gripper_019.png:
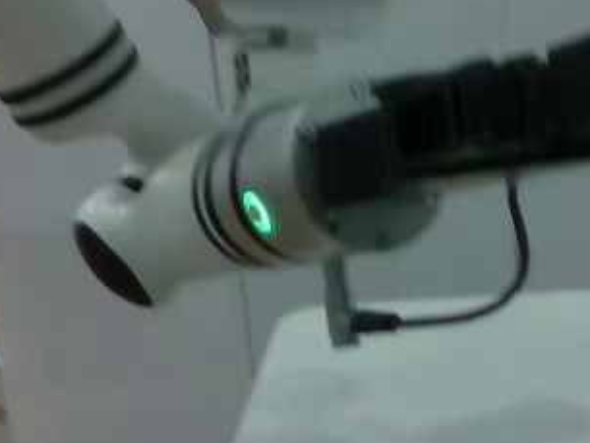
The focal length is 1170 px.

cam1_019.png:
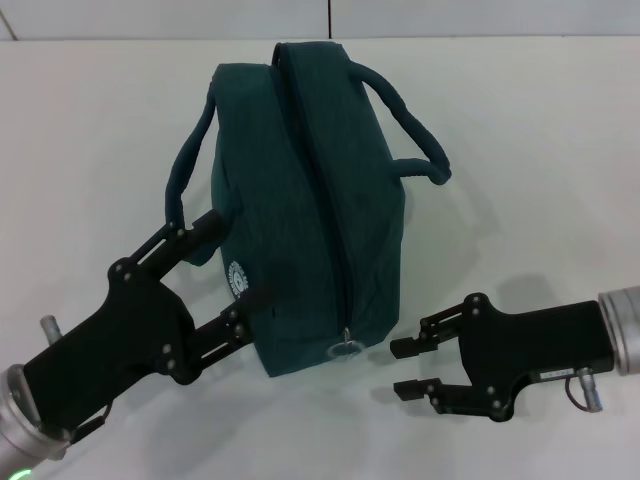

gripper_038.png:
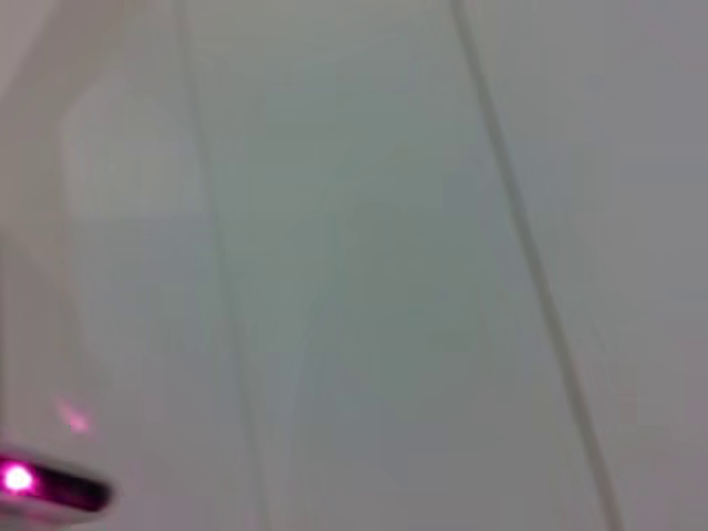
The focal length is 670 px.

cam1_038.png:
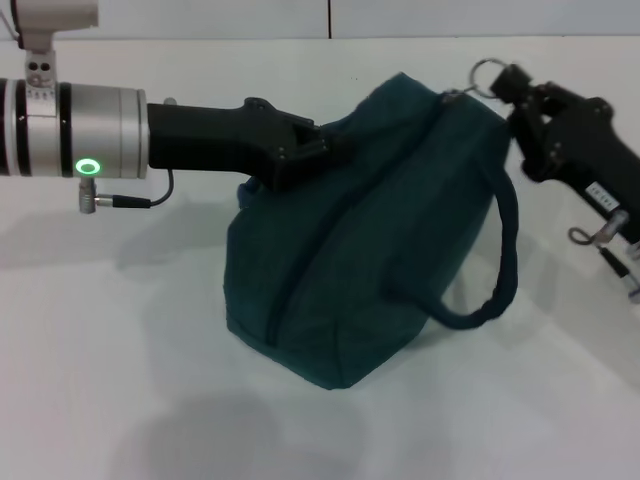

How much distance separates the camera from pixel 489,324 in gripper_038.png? 51 cm
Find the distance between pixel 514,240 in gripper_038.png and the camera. 49 cm
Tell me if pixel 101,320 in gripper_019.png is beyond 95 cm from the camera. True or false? True
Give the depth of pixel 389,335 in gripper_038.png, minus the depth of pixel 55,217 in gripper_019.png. -102 cm
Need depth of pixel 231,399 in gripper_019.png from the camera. 162 cm
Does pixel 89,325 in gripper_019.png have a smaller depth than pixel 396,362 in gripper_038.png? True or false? False
